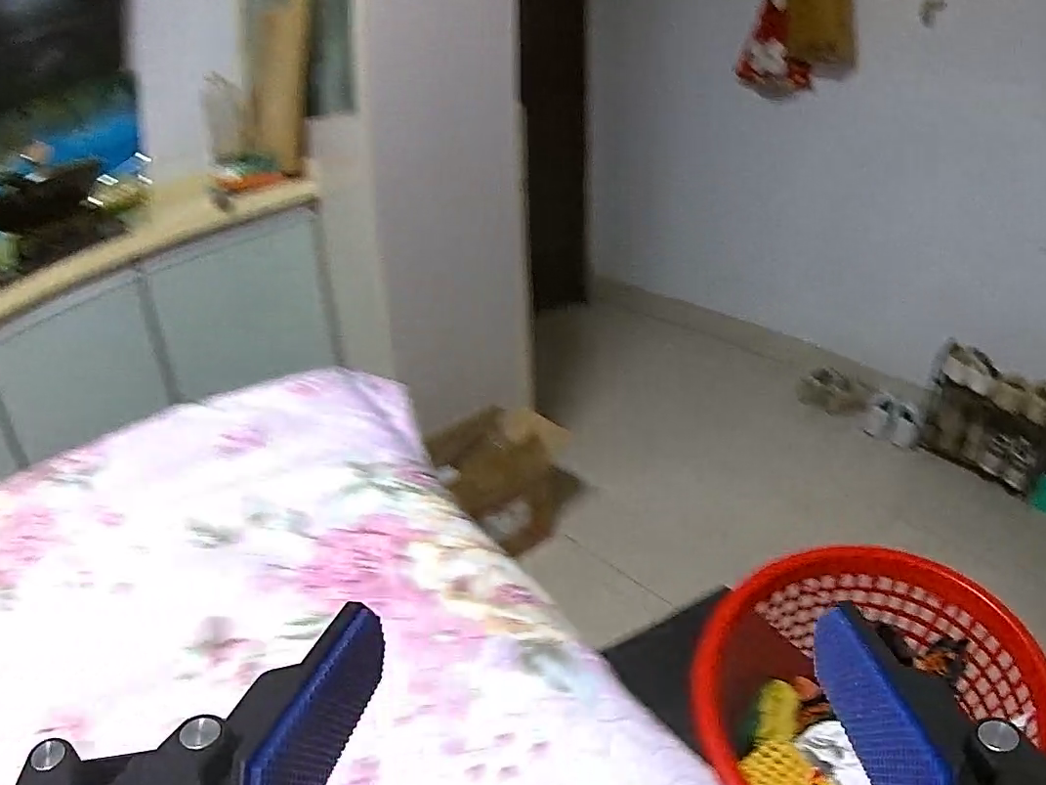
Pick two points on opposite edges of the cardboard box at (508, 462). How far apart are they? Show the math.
True size ≈ 28.5 cm
Endpoints: (473, 415), (554, 523)
Size in the image = √((554 − 473)² + (523 − 415)²) = 135 px
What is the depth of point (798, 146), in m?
1.69
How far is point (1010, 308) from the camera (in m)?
1.43
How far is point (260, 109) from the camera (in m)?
1.03
